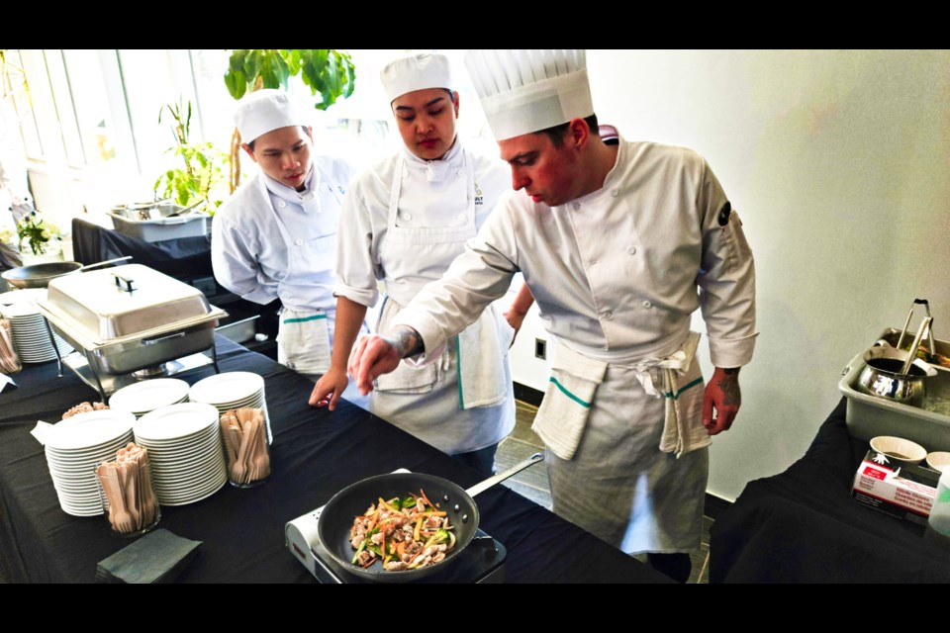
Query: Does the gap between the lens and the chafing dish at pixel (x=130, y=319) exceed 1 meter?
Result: Yes
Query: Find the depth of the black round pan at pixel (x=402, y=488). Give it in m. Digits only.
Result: 1.40
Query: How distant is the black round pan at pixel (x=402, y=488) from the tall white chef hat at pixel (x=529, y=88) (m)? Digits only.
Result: 0.82
